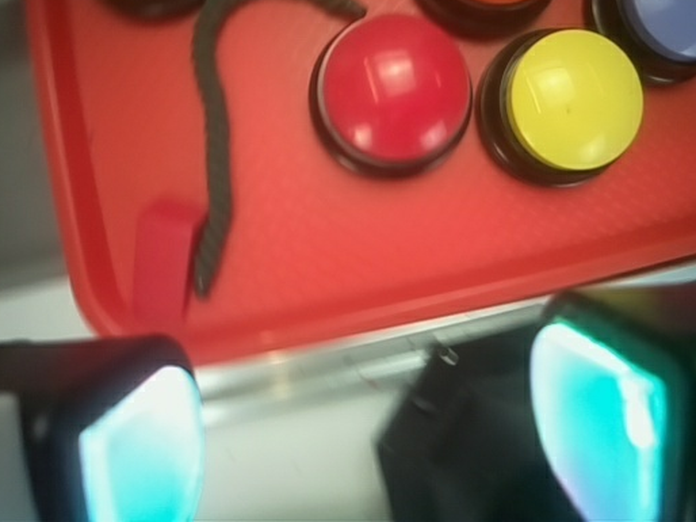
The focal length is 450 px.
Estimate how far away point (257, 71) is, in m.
0.245
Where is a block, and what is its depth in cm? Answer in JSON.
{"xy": [164, 259], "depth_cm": 23.1}
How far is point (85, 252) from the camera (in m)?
0.230
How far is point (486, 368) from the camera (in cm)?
22.2
